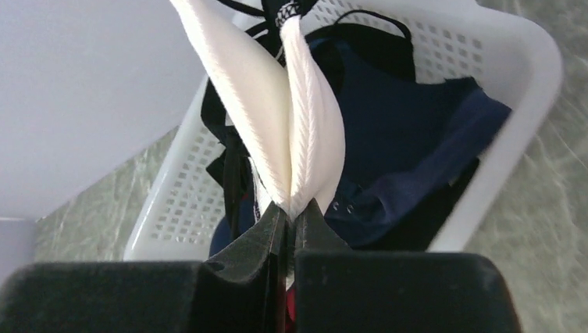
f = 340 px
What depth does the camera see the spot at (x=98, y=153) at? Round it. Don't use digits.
fifty-eight centimetres
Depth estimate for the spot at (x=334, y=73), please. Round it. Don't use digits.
thirty centimetres
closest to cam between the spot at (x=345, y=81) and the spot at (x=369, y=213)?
the spot at (x=369, y=213)
